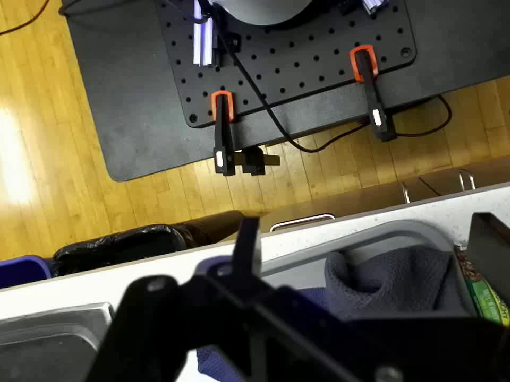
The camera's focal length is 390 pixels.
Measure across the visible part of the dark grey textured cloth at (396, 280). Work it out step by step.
Physical size ~ 13.4 cm
Edge pixels: (326, 287), (455, 276)
Apparent size = sqrt((455 - 326)**2 + (287 - 276)**2) = 129 px
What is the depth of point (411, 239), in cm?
43.6
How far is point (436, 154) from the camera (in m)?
1.23
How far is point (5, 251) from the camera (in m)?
1.67
